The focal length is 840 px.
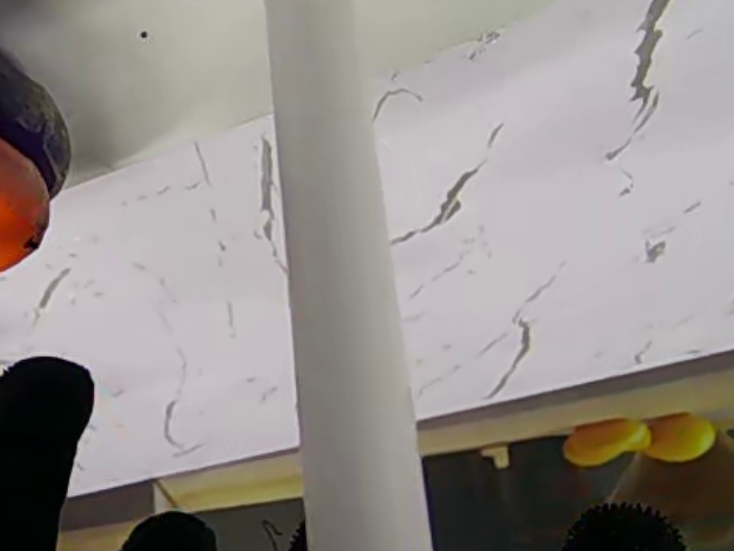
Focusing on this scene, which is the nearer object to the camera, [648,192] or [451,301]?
[648,192]

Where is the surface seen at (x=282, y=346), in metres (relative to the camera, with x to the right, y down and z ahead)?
(-0.036, 0.030, 0.360)

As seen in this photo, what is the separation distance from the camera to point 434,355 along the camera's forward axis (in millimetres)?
384

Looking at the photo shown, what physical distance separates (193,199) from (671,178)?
0.13 m

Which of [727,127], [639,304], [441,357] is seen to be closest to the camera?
[727,127]

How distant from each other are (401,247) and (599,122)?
75mm

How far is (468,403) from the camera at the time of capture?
45.2cm

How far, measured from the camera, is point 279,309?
1.061ft

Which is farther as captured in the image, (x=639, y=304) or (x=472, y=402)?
(x=472, y=402)

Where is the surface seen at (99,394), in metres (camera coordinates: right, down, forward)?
(-0.131, 0.061, 0.408)

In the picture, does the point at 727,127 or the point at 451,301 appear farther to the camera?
the point at 451,301

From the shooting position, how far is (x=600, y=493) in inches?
26.34

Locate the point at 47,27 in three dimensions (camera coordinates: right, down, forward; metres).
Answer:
(-0.046, -0.037, 0.117)

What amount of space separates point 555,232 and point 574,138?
0.181 ft

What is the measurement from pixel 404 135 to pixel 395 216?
0.04 metres

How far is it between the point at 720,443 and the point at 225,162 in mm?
503

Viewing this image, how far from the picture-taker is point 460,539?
716 mm

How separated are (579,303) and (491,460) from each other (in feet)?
1.30

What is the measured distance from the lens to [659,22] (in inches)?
7.77

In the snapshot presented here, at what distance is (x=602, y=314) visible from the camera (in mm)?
355

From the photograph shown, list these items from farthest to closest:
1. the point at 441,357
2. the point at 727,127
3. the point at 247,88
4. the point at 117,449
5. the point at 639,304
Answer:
the point at 117,449 > the point at 441,357 > the point at 639,304 > the point at 727,127 > the point at 247,88

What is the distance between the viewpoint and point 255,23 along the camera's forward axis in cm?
12.5

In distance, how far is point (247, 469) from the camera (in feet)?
2.46
